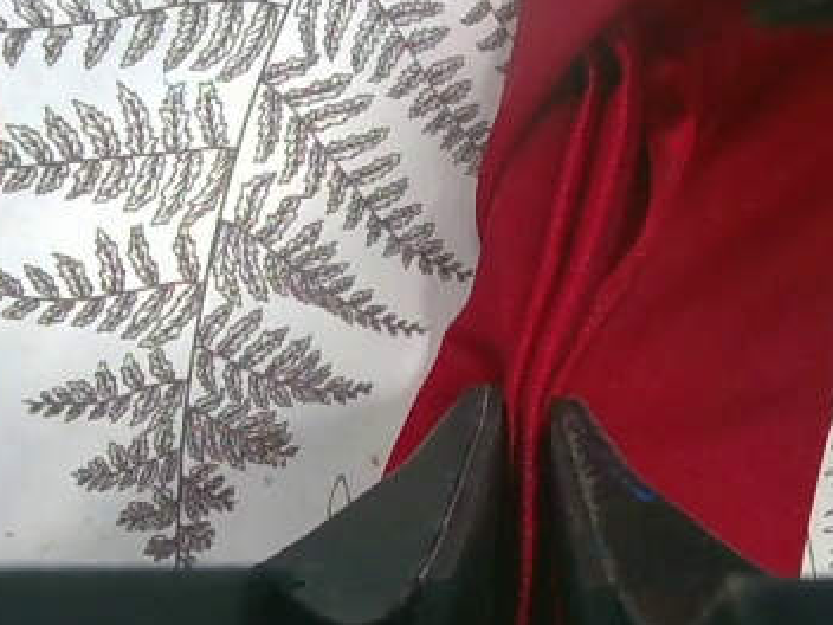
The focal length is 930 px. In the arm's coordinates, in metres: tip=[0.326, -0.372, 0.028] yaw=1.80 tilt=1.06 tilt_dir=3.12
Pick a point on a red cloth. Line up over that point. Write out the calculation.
Red cloth: pixel (689, 164)
Spot straight below the gripper: (524, 414)
Offset right in the picture ≈ 0.028 m
Offset up in the picture ≈ 0.043 m
Picture right, in the arm's axes = (cos(yaw), sin(yaw)) = (cos(1.80), sin(1.80)) = (-0.227, 0.974)
Picture up, in the arm's axes = (-sin(yaw), cos(yaw)) = (-0.974, -0.227)
Move = offset right × picture right + offset up × picture up = 0.028 × (-0.227, 0.974) + 0.043 × (-0.974, -0.227) = (-0.048, 0.018) m
Target = tip + move = (0.326, -0.372) + (-0.048, 0.018) = (0.278, -0.354) m
Distance to move = √((-0.048)² + 0.018²) = 0.051 m
Lined up to begin with (within 0.02 m)? 0.051 ≥ 0.02, so no
